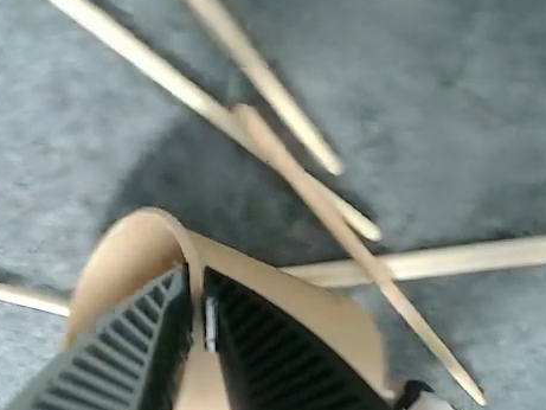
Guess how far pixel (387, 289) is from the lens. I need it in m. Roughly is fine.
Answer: 0.21 m
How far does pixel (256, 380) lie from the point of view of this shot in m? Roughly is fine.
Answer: 0.09 m
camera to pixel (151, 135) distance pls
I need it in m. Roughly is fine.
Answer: 0.17 m
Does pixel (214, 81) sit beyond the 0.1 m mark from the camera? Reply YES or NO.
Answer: YES
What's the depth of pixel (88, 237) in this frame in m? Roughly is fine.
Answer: 0.18 m
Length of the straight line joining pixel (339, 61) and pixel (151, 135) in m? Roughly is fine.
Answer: 0.06 m
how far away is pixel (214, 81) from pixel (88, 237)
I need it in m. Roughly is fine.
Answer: 0.07 m
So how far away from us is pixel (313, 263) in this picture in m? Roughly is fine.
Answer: 0.20 m
